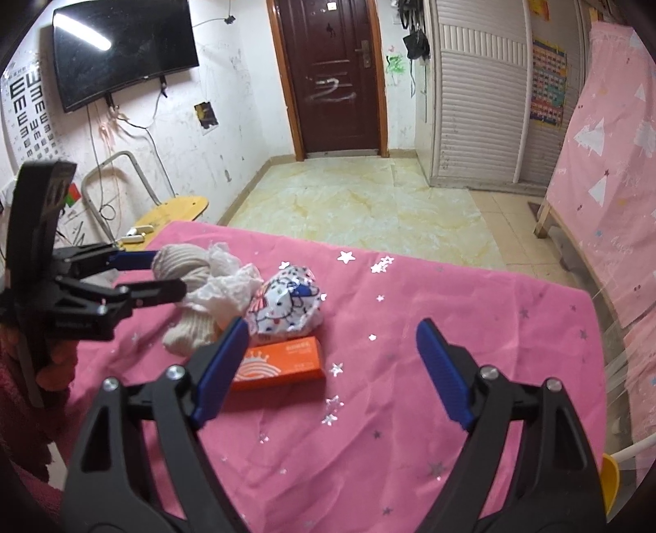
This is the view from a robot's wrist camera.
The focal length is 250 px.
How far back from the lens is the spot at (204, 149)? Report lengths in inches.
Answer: 54.8
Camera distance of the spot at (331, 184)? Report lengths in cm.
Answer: 194.3
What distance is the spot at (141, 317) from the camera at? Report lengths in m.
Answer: 0.215
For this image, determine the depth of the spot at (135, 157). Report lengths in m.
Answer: 0.800
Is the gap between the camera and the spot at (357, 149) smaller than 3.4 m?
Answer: Yep
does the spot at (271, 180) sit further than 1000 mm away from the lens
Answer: Yep
